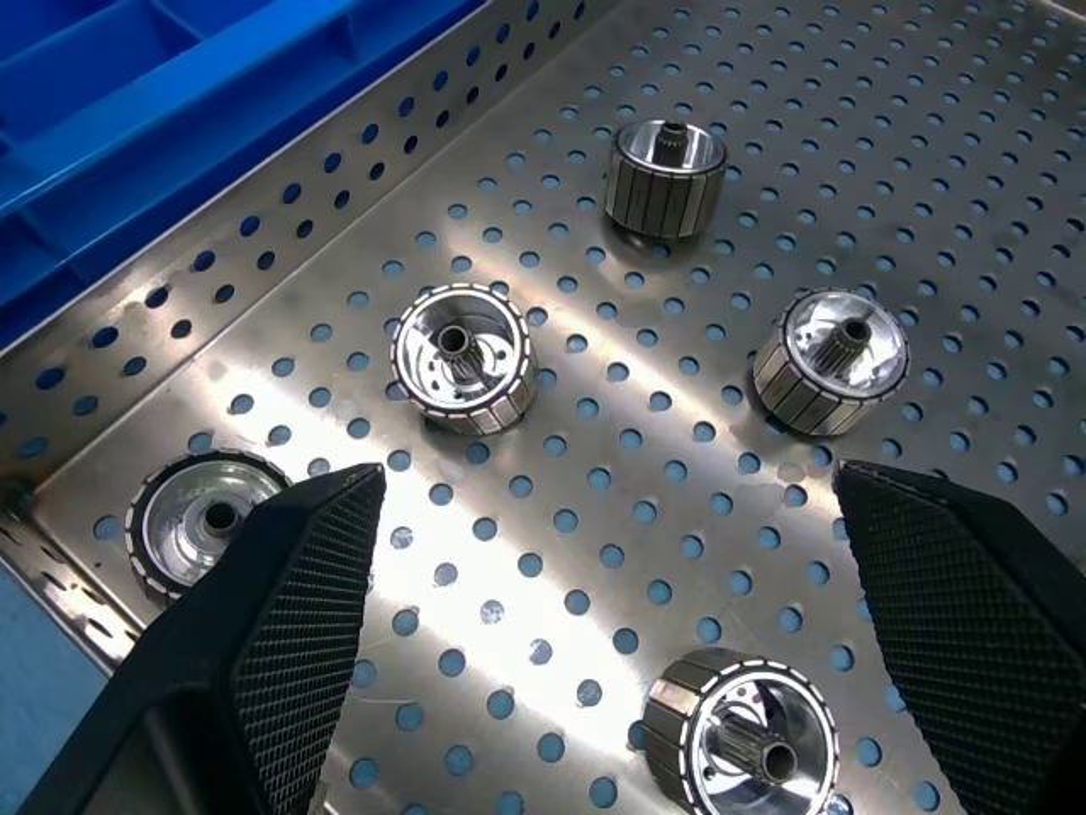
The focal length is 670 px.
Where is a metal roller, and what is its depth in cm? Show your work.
Pixel: (835, 355)
Edges: (784, 421), (876, 306)
Size in pixels = √((876 − 784)² + (421 − 306)²) = 147 px
Real size ≈ 4.2 cm
Distance = focal length × real size / size in pixels = 670 × 4.2 / 147 = 19.1 cm
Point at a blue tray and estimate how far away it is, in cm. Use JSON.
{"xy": [141, 102], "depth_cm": 15.9}
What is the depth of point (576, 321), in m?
0.220
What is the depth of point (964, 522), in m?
0.074
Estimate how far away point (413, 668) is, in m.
0.171
